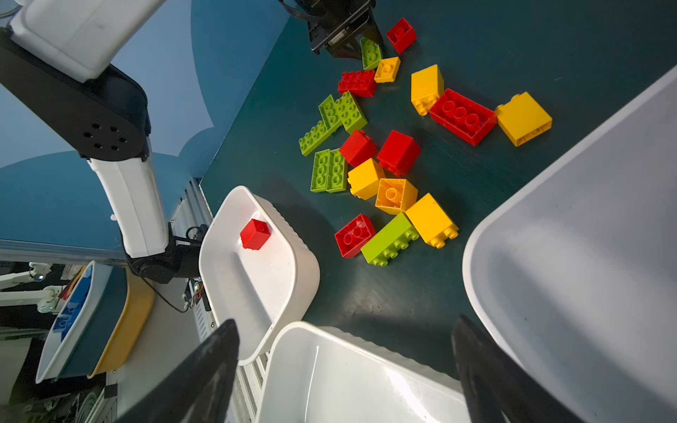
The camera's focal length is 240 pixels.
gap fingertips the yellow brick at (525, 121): 0.250 metres.
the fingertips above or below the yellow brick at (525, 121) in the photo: Below.
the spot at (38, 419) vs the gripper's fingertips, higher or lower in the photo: Lower.
